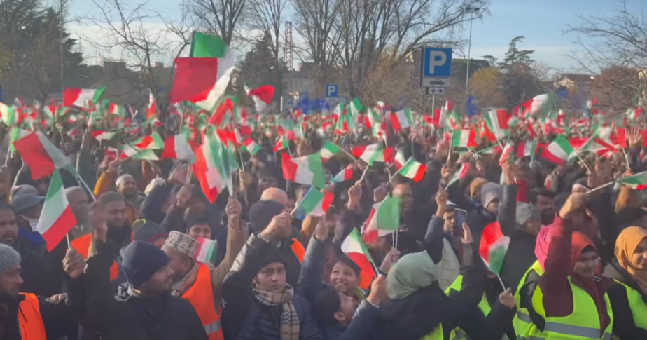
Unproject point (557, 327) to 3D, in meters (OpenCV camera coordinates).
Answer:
(1.22, 0.82, 3.13)

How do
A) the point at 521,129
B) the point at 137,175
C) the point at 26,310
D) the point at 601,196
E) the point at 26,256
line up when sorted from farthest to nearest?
the point at 521,129
the point at 137,175
the point at 601,196
the point at 26,256
the point at 26,310

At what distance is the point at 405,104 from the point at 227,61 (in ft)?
59.3

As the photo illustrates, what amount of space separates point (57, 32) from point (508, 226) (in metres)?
19.8

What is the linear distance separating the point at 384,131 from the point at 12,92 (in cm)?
1429

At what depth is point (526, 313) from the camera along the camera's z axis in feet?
10.6

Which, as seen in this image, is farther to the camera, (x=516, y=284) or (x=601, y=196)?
(x=601, y=196)

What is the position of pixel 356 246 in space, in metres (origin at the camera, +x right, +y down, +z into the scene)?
(0.19, 0.44, 3.43)

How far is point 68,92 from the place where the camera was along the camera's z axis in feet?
28.3

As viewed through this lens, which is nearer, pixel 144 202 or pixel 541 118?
pixel 144 202

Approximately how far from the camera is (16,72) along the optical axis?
1598 cm

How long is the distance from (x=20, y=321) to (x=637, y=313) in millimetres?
3181

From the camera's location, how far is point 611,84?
30.8ft

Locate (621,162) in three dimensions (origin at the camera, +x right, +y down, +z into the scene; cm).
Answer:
(356, -9, 718)

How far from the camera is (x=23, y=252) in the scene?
3676 mm

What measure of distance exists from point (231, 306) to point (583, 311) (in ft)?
6.00

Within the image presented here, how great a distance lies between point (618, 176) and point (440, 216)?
7.77 ft

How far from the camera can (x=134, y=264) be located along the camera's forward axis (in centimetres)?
288

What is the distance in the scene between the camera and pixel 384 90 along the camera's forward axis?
23.0 m

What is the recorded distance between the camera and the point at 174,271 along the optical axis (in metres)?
3.30

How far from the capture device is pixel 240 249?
354 cm

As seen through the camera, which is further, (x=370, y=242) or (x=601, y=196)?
(x=601, y=196)

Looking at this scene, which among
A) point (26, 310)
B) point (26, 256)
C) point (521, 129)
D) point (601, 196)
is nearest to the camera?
point (26, 310)
